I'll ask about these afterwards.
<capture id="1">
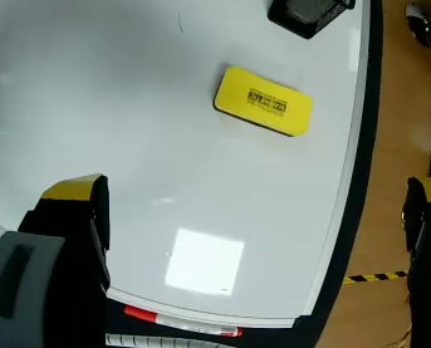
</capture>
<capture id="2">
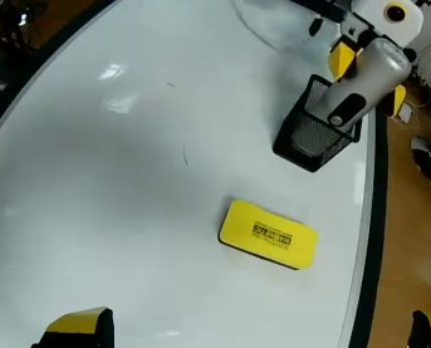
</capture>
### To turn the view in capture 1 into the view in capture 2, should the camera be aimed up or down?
up

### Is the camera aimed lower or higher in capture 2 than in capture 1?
higher

